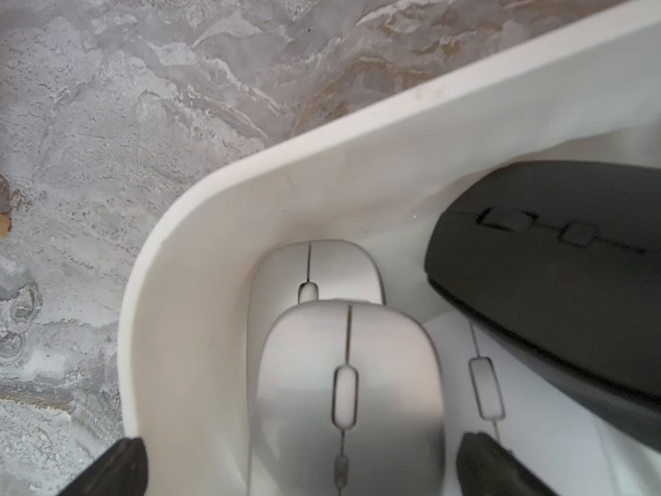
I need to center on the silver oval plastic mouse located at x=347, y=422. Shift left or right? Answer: right
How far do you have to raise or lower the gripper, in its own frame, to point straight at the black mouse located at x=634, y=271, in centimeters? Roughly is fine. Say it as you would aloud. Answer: up five centimetres
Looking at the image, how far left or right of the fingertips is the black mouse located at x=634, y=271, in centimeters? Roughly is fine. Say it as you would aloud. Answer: right eight centimetres
